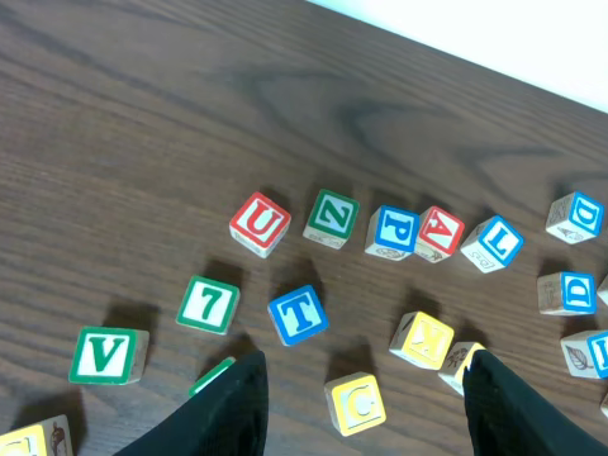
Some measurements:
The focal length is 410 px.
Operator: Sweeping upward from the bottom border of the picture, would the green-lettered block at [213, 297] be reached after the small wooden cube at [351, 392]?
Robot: yes
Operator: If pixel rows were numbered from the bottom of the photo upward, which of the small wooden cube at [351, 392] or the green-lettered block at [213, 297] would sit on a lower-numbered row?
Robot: the small wooden cube
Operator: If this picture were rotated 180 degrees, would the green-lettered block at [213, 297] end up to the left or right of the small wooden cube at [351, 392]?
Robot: right
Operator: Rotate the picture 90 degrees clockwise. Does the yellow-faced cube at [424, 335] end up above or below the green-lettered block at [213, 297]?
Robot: below
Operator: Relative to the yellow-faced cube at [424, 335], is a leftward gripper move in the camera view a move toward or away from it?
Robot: away from
